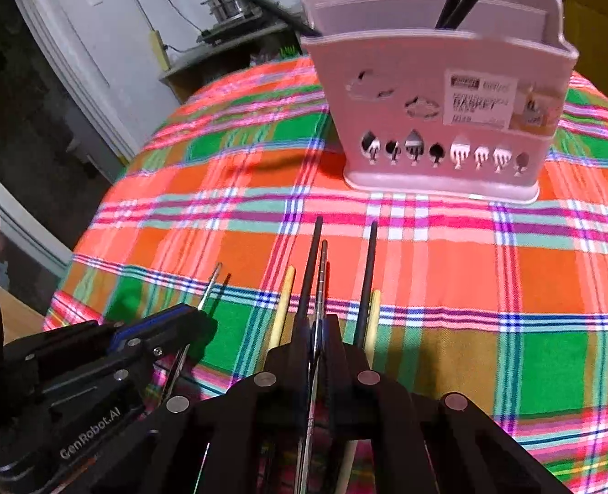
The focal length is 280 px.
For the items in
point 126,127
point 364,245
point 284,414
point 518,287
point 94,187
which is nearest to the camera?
point 284,414

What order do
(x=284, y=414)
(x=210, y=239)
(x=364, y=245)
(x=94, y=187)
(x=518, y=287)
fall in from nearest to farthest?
(x=284, y=414) < (x=518, y=287) < (x=364, y=245) < (x=210, y=239) < (x=94, y=187)

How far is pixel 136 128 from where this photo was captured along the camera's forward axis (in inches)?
41.18

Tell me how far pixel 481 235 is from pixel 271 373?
0.137 m

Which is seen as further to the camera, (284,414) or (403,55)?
(403,55)

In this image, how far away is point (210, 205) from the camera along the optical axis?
0.746 ft

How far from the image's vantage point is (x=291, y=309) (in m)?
0.156

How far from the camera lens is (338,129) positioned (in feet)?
0.535

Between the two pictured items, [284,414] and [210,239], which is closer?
[284,414]

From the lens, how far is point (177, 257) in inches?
8.15

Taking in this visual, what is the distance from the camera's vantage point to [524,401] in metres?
0.086

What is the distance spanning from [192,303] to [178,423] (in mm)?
131

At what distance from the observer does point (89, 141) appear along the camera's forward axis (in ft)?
4.474

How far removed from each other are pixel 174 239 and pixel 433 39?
0.744ft

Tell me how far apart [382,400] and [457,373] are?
0.067 meters

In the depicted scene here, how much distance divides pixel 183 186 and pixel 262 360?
0.197 metres

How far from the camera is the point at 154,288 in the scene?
199 mm

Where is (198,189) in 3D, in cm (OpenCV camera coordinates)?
(-9.9, -5.4, 24.8)

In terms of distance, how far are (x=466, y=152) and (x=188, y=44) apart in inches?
65.48

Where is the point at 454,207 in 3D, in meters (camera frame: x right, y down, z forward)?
(0.094, -0.025, 0.157)

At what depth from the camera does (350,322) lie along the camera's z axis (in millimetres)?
141

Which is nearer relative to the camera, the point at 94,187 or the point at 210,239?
the point at 210,239

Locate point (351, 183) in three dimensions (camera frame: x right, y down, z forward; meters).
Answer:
(0.034, -0.045, 0.194)
